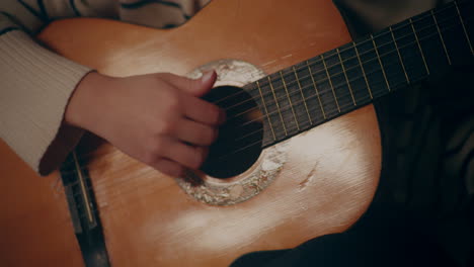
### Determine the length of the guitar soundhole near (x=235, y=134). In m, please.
0.086 metres

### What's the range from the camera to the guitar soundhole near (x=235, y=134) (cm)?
30.4 centimetres

